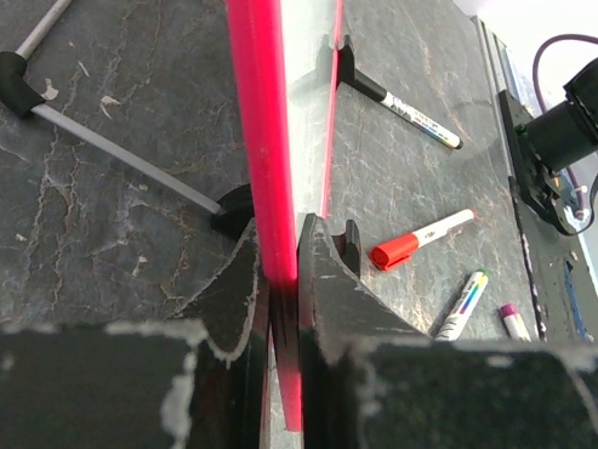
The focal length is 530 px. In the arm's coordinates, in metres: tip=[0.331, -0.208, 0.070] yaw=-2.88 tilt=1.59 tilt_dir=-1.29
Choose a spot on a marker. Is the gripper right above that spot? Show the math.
Marker: at (457, 317)
Going straight down, the gripper lands at: (174, 312)
Error right in the image ≈ 0.176 m
Error up in the image ≈ 0.047 m
Image right, in the arm's axes = (cos(yaw), sin(yaw)) = (cos(-2.88), sin(-2.88)) = (-0.966, -0.259)
Image up, in the arm's axes = (-sin(yaw), cos(yaw)) = (0.259, -0.966)
Move = error right × image right + error up × image up = 0.176 × (-0.966, -0.259) + 0.047 × (0.259, -0.966) = (-0.158, -0.091) m
New position = tip + move = (0.331, -0.208) + (-0.158, -0.091) = (0.173, -0.299) m
Distance to move = √((-0.158)² + (-0.091)²) = 0.182 m
Lined up (within 0.02 m)? 0.182 ≥ 0.02, so no
